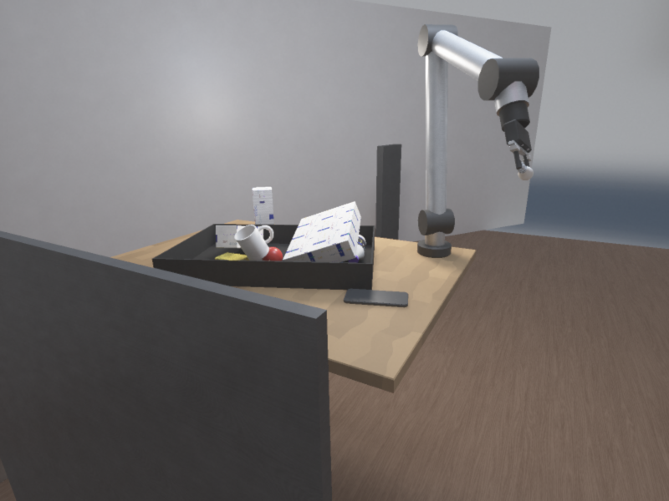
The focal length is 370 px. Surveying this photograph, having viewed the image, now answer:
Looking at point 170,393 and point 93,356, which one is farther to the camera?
point 93,356

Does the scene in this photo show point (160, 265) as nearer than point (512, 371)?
Yes

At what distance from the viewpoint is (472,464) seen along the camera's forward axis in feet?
5.107

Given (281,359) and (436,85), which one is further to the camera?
(436,85)

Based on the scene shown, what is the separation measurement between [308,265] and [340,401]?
3.992 ft

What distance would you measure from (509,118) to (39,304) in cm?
95.4

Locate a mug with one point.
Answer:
[253, 241]

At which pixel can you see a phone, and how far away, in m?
[376,297], 0.916 m

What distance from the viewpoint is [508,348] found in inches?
93.12

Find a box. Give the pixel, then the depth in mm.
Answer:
[326,236], 1072 mm

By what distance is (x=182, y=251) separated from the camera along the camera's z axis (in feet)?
3.853

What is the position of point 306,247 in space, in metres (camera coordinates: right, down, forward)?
(-0.079, -0.008, 1.060)

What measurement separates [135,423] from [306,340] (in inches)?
16.38

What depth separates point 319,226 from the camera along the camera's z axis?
116.1 cm

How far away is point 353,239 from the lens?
105.9 cm

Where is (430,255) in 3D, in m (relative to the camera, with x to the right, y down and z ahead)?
(0.309, 0.018, 1.210)

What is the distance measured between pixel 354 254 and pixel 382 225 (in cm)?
189.3

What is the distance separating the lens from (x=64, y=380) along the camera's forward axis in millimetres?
685

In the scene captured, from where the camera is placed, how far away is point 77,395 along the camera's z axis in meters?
0.676

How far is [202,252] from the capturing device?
1302 mm
